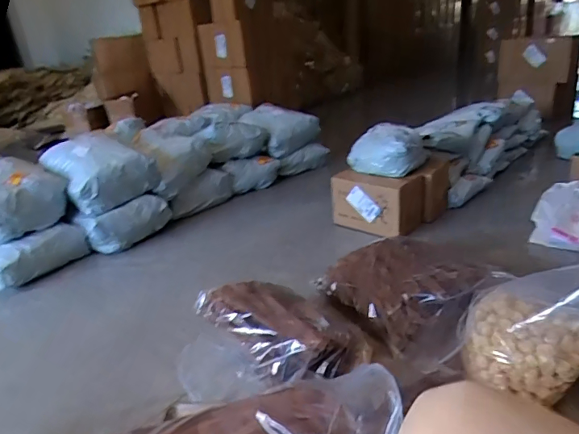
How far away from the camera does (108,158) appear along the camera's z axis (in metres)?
1.631

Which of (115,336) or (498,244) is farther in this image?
(498,244)

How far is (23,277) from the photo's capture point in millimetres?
1512

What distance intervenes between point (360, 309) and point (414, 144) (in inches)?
28.81

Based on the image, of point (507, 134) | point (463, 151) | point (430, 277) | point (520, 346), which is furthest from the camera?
point (507, 134)

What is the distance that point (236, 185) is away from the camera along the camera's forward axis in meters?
2.036

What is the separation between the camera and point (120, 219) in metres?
1.663

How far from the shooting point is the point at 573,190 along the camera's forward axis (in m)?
1.469

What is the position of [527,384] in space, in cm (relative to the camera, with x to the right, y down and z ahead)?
(42.9, 30.1, 81.5)

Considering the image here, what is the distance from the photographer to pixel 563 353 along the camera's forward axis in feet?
2.625

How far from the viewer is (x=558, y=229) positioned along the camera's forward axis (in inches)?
53.48

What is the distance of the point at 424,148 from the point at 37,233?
1.400 metres

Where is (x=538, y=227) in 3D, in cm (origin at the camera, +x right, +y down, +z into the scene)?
(78.3, 3.4, 142.5)

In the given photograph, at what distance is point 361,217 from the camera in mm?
1627

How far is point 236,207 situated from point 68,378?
1085 millimetres

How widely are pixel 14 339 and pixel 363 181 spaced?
1173mm

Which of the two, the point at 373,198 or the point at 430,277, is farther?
the point at 373,198

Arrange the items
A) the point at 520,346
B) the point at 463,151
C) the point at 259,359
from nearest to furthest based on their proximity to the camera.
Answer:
the point at 520,346 → the point at 259,359 → the point at 463,151

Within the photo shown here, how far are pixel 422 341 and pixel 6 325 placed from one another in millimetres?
1184

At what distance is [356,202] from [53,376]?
3.473 feet

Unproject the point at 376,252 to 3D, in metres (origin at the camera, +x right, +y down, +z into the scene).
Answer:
(0.235, 0.094, 1.217)

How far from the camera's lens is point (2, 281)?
1.434 metres

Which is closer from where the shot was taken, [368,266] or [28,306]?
[368,266]
